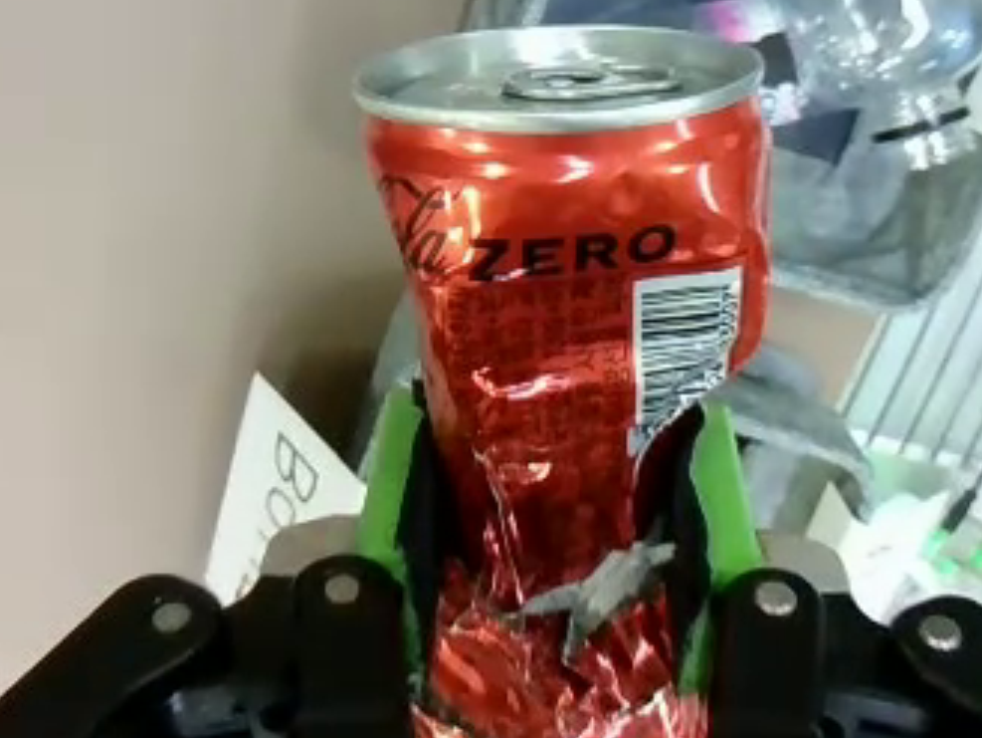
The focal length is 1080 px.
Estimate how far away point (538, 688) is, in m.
0.130
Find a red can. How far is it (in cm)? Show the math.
Location: (571, 174)
Edge pixels: (423, 335), (769, 254)
Apparent span = sqrt((769 - 423)^2 + (335 - 254)^2) = 355 px
Actual span: about 4.2 cm
Distance = focal length * actual span / apparent span = 1080 * 4.2 / 355 = 12.8 cm
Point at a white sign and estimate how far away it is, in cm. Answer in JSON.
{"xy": [285, 473], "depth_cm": 43.8}
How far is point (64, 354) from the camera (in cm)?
46.3
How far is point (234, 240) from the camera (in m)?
0.469
